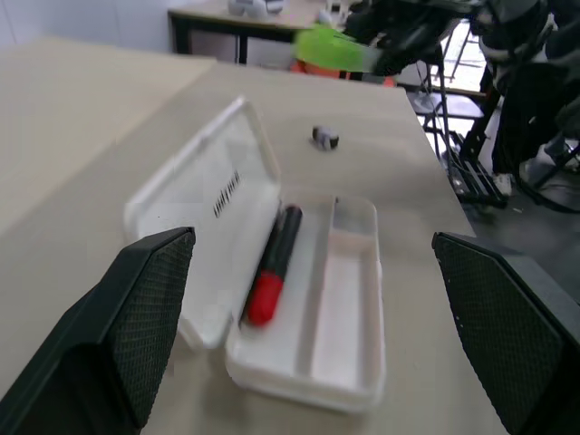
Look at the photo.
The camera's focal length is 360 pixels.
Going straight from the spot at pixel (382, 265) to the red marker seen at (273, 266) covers 0.083 m.
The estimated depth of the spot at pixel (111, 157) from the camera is 0.371 m.
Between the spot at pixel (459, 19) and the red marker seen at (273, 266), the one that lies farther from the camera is the spot at pixel (459, 19).
